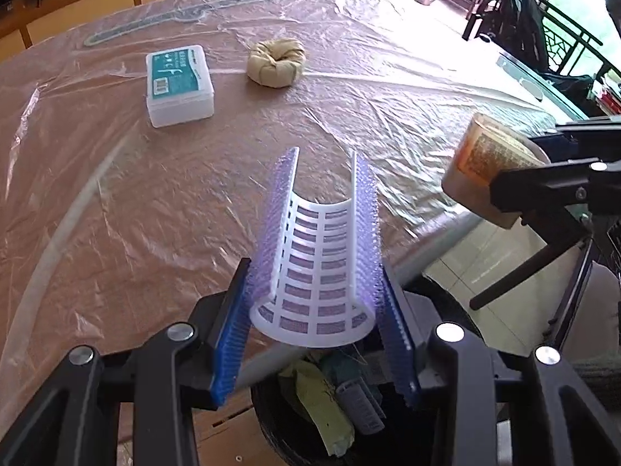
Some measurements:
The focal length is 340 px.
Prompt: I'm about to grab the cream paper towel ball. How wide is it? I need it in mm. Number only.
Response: 51

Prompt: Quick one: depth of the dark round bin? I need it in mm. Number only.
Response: 274

